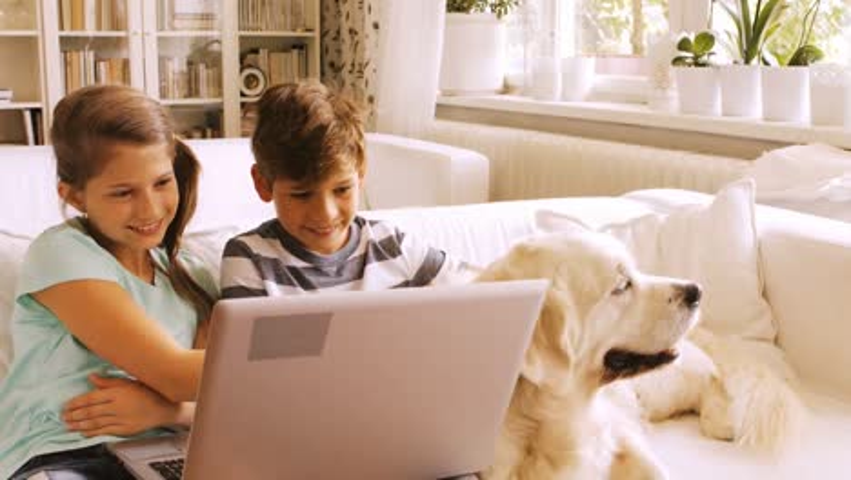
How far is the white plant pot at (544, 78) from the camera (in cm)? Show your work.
Edges: (546, 56), (547, 100)
Physical size ≈ 15.8 cm
Apparent size = sqrt((547 - 546)^2 + (100 - 56)^2) = 44 px
Focal length ≈ 1070 px
Distance from the camera = focal length * physical size / apparent size = 1070 * 15.8 / 44 = 384.2 cm
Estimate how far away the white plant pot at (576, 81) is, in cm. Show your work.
Edges: (578, 56), (578, 101)
Physical size ≈ 16.4 cm
Apparent size = 101 - 56 = 45 px
Distance from the camera = focal length * physical size / apparent size = 1070 * 16.4 / 45 = 390.0 cm
